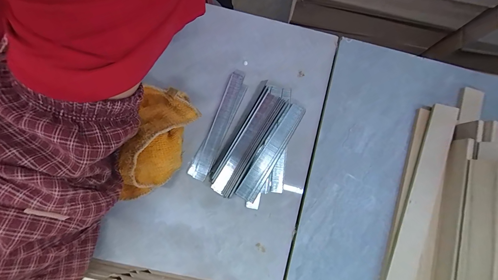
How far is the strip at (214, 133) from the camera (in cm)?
26.4
